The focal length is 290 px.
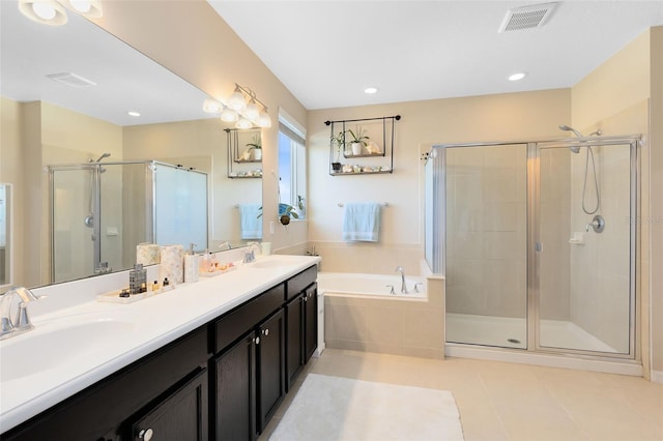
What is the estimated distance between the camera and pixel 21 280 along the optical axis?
3.22 ft

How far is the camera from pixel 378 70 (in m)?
2.73

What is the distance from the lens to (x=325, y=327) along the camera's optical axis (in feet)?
8.93

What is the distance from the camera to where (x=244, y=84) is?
2.32 meters

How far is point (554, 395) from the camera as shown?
1.98m

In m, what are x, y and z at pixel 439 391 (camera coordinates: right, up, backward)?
(0.75, -1.18, -2.01)

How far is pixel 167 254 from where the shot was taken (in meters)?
1.47

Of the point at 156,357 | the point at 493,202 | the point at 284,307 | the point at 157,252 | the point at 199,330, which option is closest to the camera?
the point at 156,357

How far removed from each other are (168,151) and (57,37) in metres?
0.61

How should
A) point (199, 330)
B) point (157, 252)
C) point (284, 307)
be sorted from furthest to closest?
point (284, 307), point (157, 252), point (199, 330)

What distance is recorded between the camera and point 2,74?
3.05 ft

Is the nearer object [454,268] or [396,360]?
[396,360]

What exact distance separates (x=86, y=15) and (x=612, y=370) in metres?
3.87

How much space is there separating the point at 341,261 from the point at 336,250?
15 centimetres

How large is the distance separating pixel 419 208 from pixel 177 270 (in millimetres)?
2675

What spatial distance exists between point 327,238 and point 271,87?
1.83 meters

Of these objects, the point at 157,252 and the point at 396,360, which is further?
the point at 396,360

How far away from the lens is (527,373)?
89.5 inches

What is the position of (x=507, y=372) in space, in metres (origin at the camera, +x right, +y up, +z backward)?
(1.37, -1.19, -2.29)

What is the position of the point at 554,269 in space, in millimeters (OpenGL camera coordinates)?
(2128, -469, -2789)

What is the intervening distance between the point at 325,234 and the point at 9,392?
10.5 ft

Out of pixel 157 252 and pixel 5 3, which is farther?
pixel 157 252

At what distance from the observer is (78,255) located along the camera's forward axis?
1140mm
